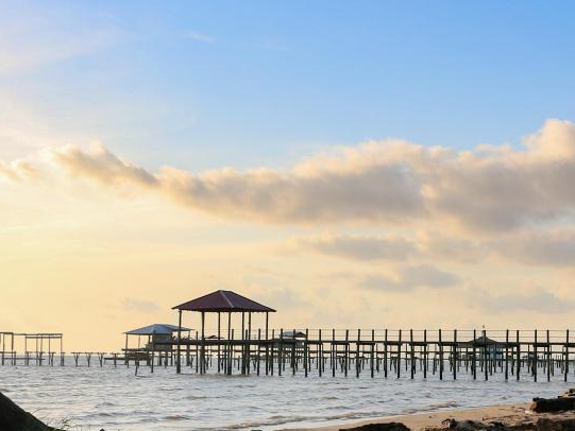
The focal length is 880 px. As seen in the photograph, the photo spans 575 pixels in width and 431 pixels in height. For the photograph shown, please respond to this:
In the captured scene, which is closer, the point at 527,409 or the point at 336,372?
the point at 527,409

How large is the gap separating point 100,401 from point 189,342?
30327mm

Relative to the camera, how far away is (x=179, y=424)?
2070 centimetres

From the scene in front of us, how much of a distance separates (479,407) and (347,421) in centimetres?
566

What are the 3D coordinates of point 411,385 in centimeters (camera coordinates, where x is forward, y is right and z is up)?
(4375, 628, -863)

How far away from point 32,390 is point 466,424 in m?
28.7

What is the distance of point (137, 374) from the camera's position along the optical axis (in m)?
63.7

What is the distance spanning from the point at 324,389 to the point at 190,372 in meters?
28.8

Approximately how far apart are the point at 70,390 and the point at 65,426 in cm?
2860

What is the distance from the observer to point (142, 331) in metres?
65.1

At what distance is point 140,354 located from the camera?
77248 millimetres

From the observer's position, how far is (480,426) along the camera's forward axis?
13180mm

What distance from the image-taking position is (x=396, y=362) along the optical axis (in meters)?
57.8

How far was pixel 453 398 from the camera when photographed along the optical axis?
31756mm

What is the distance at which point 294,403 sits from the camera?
2851 cm

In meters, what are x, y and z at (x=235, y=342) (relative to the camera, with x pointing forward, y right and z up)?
(57.60, -3.43, -8.41)

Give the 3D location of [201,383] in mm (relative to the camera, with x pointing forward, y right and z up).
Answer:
(45135, -4451, -8746)

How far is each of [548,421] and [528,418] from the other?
428 centimetres

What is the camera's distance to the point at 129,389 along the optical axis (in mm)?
39097
